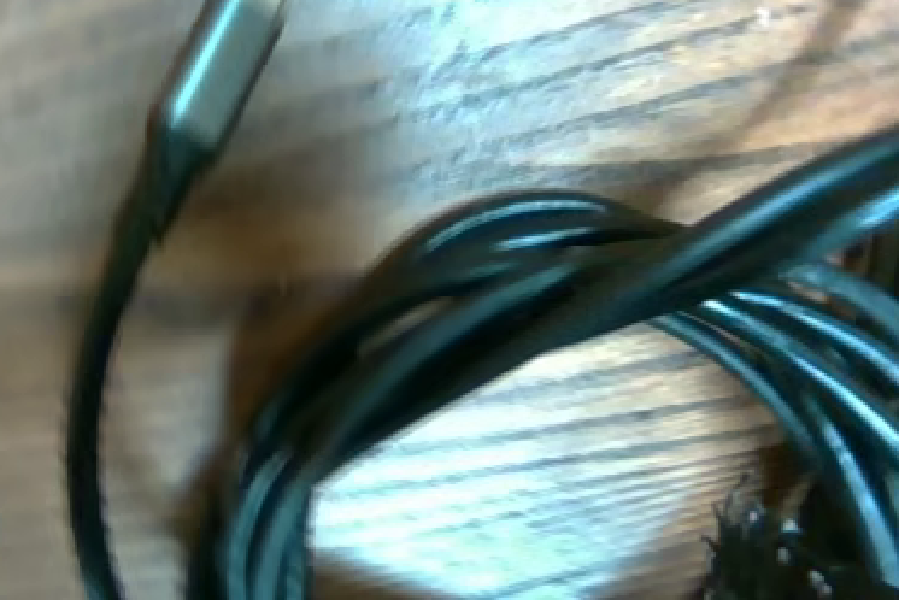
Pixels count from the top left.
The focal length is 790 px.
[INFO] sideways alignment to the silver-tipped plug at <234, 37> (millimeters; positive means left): 17
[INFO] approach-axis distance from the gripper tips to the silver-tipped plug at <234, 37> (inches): 1.8
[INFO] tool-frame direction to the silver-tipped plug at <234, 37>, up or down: up
